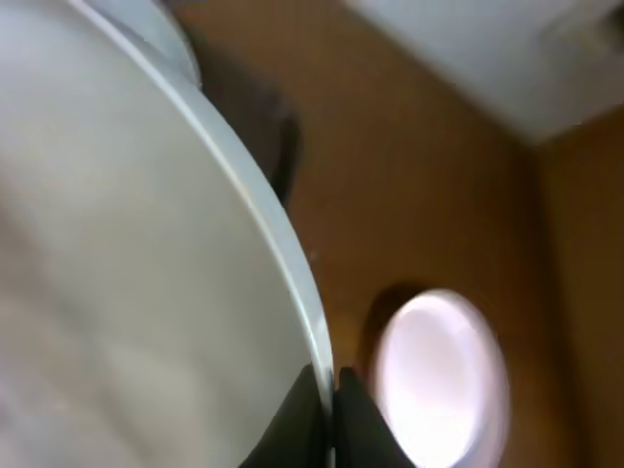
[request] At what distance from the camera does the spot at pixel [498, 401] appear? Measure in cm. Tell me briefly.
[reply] Looks like 47.1 centimetres.
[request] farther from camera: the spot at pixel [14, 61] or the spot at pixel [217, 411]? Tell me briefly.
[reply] The spot at pixel [217, 411] is more distant.
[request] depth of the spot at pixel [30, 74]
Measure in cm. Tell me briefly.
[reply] Roughly 9.9 centimetres from the viewpoint.
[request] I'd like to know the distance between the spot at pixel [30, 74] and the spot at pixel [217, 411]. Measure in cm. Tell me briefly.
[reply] Estimated: 9.9 centimetres.
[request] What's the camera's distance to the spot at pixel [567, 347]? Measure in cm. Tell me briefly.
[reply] 61.5 centimetres from the camera.
